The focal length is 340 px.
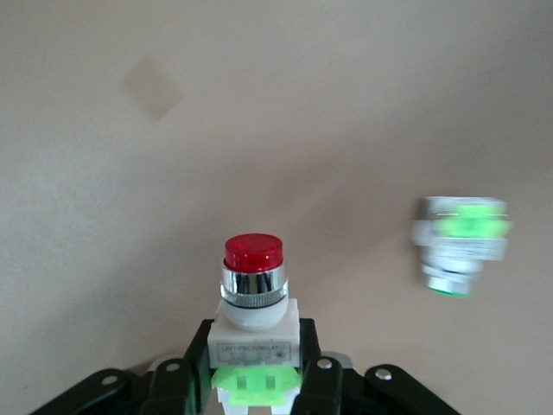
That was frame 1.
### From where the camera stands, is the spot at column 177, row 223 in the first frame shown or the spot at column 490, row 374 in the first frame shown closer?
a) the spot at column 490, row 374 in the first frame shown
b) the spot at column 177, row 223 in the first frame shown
b

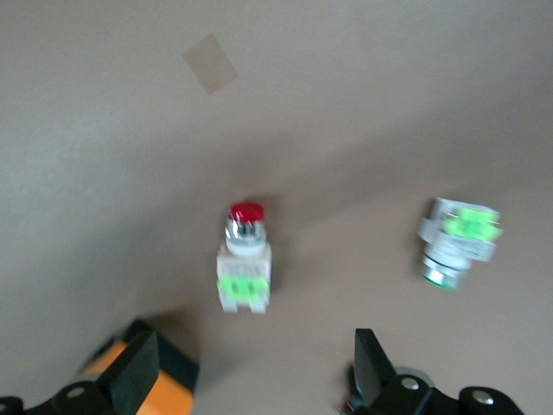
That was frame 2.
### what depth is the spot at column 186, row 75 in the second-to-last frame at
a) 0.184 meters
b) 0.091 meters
a

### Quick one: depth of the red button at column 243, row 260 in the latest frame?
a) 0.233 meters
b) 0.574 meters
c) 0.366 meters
a

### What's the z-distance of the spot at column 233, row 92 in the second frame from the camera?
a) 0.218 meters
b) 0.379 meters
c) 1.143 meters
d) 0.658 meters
a

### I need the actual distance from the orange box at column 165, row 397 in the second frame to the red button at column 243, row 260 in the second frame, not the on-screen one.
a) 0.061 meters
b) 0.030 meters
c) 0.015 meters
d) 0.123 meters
d

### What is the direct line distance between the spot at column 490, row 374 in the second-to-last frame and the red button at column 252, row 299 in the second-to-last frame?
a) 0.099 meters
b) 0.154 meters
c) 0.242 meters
c

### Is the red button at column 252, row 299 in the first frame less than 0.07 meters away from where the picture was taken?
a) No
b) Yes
a

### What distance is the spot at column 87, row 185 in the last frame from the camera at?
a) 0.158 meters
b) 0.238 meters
b

